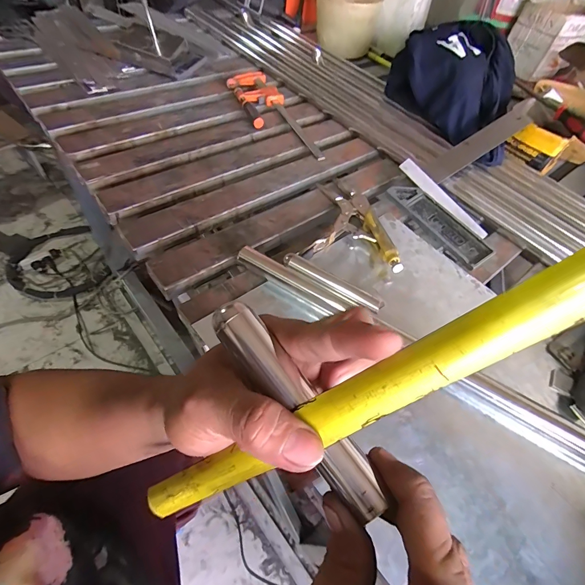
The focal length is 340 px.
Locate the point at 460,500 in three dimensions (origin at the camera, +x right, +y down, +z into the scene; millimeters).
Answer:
(150, 185, 300)

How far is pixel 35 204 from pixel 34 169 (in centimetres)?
28.1

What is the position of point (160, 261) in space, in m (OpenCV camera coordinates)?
(-0.163, -0.038, 0.416)

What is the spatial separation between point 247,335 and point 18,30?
91.9 cm

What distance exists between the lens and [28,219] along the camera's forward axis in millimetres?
1500

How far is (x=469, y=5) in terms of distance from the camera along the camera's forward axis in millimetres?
894

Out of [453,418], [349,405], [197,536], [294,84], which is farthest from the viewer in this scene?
[197,536]

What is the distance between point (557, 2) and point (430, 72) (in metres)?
0.597

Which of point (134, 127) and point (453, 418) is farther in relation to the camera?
point (134, 127)

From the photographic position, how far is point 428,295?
43.5 centimetres

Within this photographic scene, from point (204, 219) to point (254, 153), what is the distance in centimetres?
18.0

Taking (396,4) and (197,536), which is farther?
(197,536)

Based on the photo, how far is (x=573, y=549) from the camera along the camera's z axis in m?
0.294

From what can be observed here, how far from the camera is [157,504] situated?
22.3cm

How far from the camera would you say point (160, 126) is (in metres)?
0.580

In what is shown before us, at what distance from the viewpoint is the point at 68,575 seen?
0.986 feet

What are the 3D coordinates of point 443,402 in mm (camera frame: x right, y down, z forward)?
(159, 116, 354)

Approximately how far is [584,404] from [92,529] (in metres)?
0.566

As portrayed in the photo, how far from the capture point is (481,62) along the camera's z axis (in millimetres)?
604

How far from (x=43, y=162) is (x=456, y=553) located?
2.166 m

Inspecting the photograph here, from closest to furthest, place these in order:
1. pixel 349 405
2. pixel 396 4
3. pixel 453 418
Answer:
pixel 349 405 < pixel 453 418 < pixel 396 4

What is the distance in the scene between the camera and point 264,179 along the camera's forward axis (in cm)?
53.5

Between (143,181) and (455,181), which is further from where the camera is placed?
(455,181)
